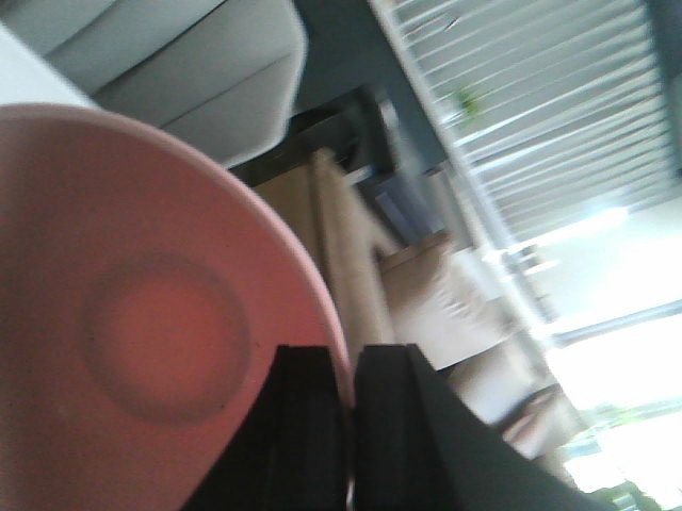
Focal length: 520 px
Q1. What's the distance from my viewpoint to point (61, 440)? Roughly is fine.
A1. Approximately 0.17 m.

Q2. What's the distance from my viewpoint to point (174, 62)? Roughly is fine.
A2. Approximately 1.04 m.

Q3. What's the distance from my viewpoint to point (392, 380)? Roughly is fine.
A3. Approximately 0.10 m.

